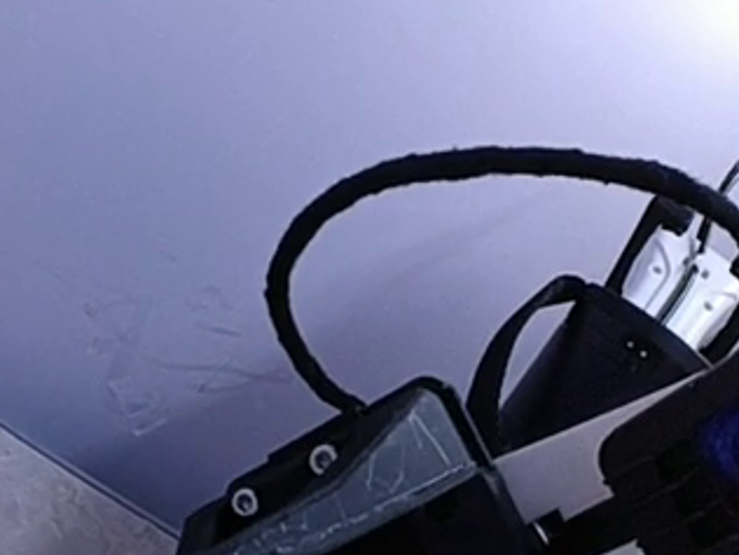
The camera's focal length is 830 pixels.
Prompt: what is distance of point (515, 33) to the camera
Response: 26.5in

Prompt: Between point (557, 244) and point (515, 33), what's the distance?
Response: 7.1in

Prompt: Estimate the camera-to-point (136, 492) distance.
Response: 28.8in

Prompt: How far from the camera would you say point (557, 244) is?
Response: 27.7in

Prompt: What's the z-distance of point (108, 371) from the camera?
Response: 28.0in

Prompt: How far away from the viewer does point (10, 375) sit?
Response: 28.0in

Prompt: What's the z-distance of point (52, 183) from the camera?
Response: 26.9in

